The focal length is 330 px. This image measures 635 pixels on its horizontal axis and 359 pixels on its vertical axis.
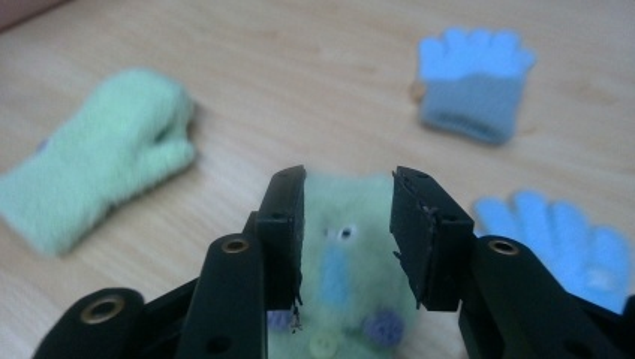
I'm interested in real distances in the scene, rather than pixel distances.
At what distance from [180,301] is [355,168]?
0.475ft

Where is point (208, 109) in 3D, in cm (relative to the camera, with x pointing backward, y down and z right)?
(-22.3, -4.8, -7.4)

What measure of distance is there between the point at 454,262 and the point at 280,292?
0.135 feet

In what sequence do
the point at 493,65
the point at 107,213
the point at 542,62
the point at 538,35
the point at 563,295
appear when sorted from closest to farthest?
the point at 563,295
the point at 107,213
the point at 493,65
the point at 542,62
the point at 538,35

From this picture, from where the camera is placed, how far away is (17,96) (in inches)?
8.96

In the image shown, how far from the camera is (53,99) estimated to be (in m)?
0.226

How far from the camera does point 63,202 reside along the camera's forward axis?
0.528 ft

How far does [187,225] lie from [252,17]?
0.205 metres

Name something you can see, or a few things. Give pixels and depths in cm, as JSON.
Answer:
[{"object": "light-blue knitted glove", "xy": [574, 255], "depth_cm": 15.8}]

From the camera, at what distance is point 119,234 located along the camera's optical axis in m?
0.171

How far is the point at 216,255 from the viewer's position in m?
0.068

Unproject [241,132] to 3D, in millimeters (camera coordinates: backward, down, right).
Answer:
(-212, -31, -49)

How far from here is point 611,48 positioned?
0.273m

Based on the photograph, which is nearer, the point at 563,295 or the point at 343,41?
the point at 563,295

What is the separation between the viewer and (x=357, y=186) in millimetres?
162

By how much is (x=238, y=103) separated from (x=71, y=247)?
12.9 cm

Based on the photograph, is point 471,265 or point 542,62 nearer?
point 471,265

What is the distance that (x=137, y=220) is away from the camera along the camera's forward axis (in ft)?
0.576
